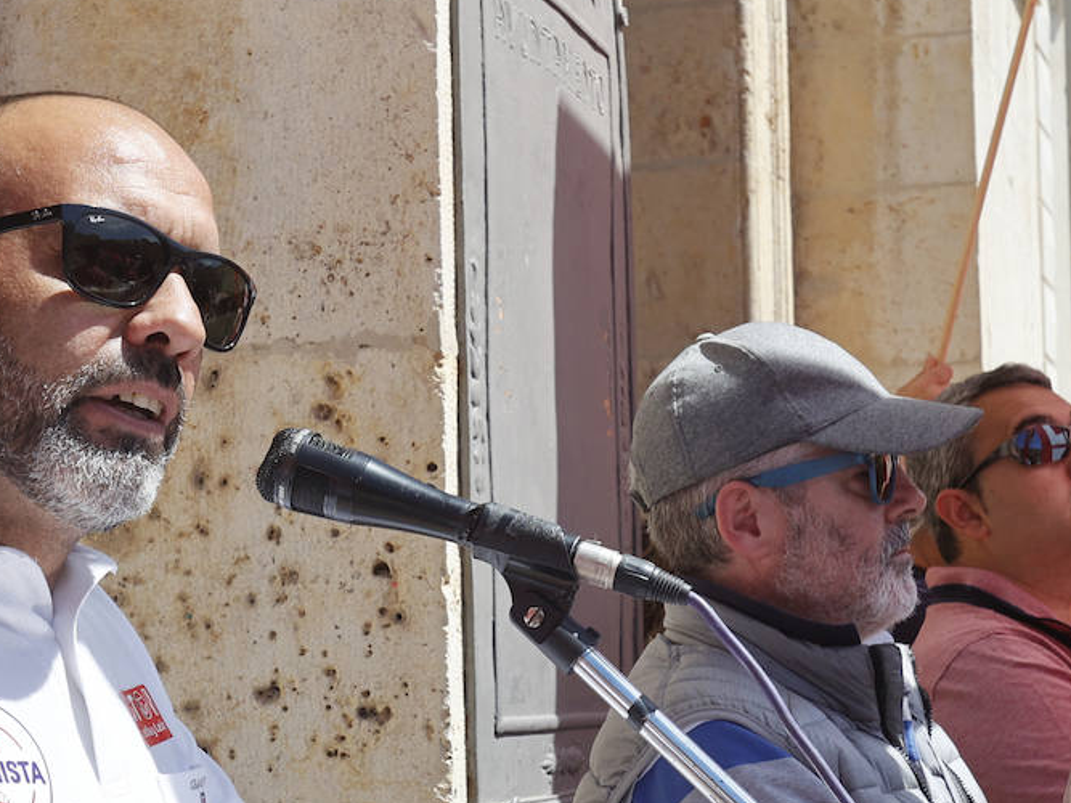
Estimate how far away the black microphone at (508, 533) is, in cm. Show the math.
Opposite edges: (264, 459), (684, 599)
Actual span across the line of sight ~ 35.9 cm
Span in the image = sqrt((684 - 264)**2 + (599 - 459)**2) = 443 px
Focal length ~ 2080 px
Distance = focal length * actual span / span in the image = 2080 * 35.9 / 443 = 168.6 cm
